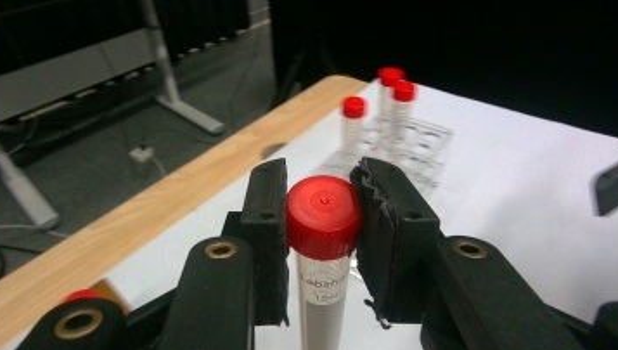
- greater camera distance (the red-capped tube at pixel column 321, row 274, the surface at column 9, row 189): The surface at column 9, row 189.
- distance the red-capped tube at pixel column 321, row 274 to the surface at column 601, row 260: 14.1 inches.
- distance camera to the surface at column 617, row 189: 8.4 inches.
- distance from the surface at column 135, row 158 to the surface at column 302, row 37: 32.8 inches.
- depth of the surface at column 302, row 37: 59.5 inches.
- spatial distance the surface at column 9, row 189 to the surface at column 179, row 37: 50.1 inches.
